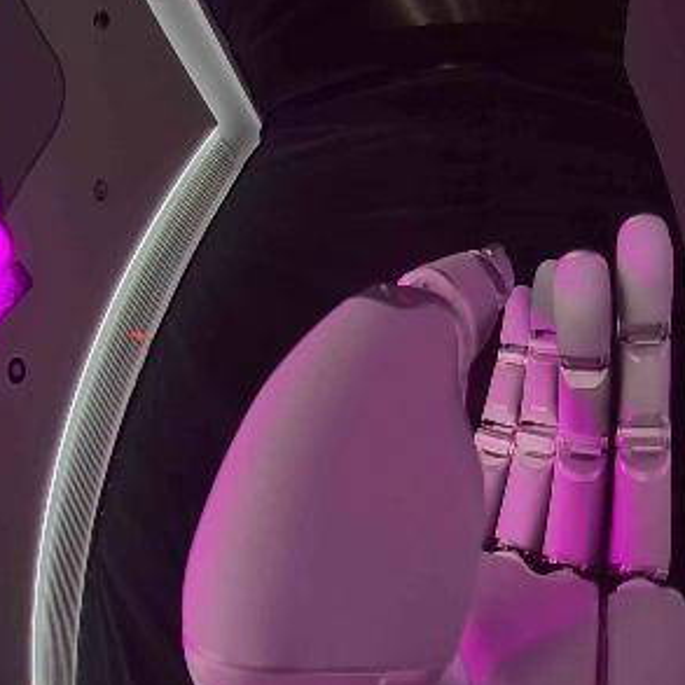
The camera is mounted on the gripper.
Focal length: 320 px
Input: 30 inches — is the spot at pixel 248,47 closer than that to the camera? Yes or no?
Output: no
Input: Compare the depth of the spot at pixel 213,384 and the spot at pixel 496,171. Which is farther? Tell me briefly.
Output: the spot at pixel 213,384
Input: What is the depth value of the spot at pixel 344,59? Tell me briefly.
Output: I'd say 48.3 inches.
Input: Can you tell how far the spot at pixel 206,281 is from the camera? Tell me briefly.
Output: It's about 50.1 inches away.
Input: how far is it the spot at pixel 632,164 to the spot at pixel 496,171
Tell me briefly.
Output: approx 15.2 inches
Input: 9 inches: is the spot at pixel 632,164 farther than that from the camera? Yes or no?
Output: yes
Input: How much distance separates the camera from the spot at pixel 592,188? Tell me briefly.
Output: Roughly 23.4 inches from the viewpoint.
